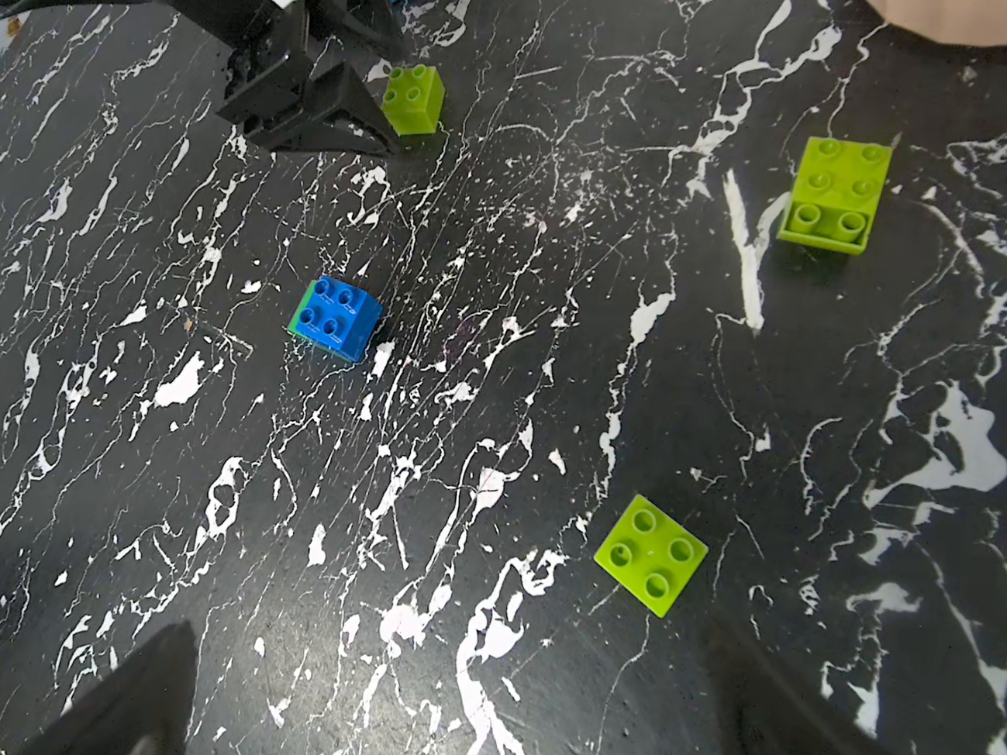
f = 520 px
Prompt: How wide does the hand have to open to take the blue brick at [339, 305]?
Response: 4.5 cm

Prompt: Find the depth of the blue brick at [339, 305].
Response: 28.7 cm

